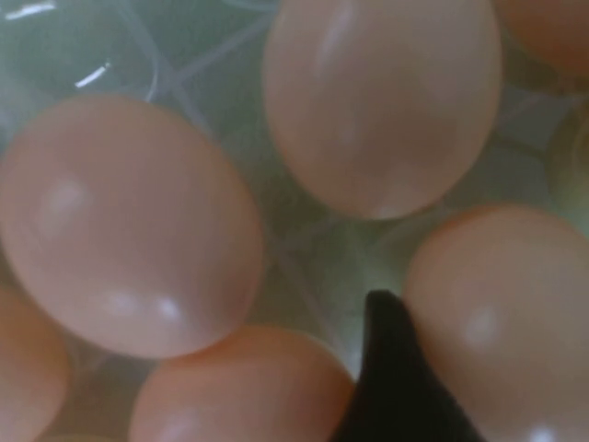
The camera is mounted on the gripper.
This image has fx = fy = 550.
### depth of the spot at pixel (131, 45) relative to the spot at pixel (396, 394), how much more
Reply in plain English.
That's about 55 mm.

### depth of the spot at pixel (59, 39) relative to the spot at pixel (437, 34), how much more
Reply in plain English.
That's about 39 mm.

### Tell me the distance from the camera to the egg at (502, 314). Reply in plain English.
101 mm from the camera.

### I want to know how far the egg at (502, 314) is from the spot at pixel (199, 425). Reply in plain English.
Around 61 mm.

